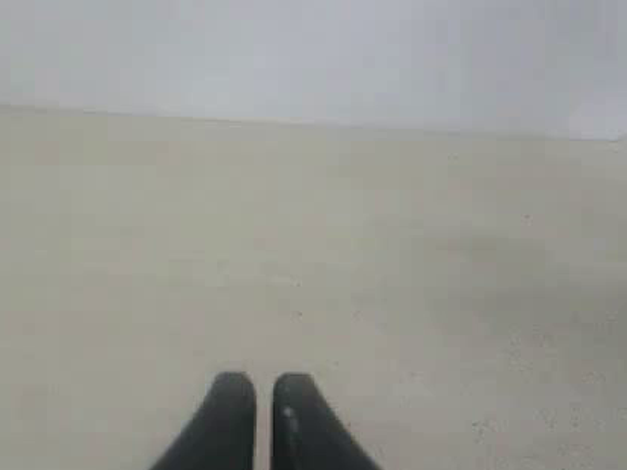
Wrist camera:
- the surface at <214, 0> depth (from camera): 60.6 cm.
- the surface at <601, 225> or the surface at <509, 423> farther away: The surface at <601, 225>.
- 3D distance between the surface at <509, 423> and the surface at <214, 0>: 41.0 cm.
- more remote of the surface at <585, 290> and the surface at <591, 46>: The surface at <591, 46>.
